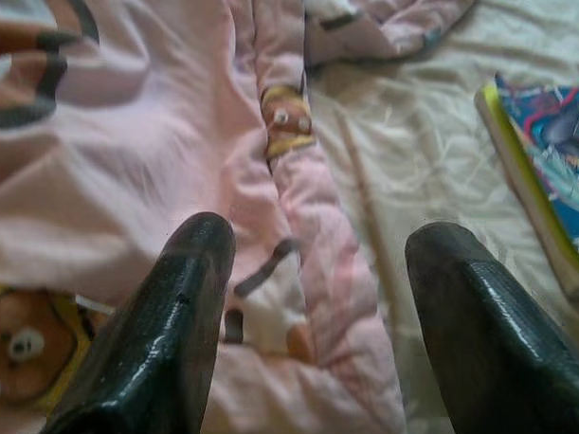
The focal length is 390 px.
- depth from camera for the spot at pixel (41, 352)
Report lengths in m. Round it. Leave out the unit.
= 0.15
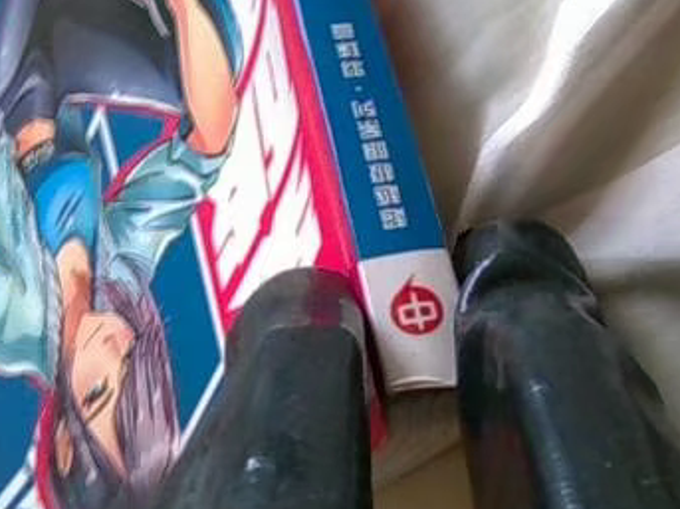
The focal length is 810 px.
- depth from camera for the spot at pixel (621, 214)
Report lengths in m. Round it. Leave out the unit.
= 0.08
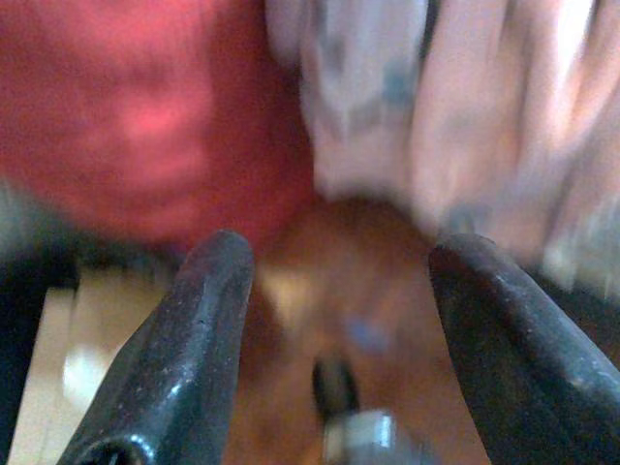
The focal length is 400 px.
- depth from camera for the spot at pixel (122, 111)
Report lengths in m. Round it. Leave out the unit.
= 0.25
